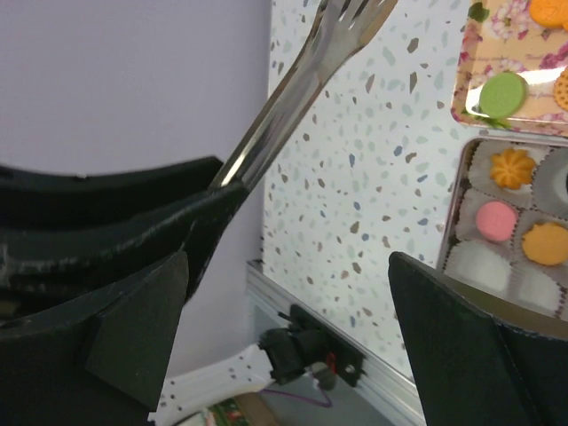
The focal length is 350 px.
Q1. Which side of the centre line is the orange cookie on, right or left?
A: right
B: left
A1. A

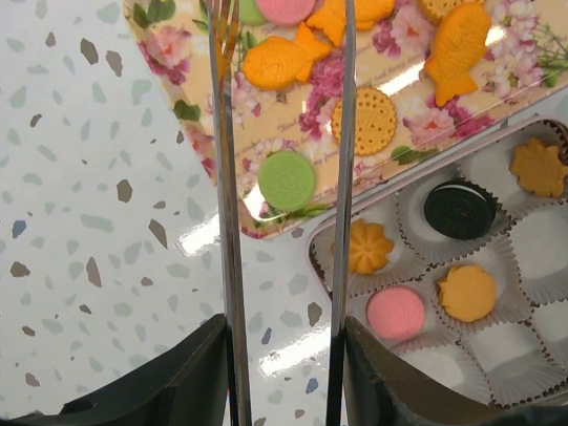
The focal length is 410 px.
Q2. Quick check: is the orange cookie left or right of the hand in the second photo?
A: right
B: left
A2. A

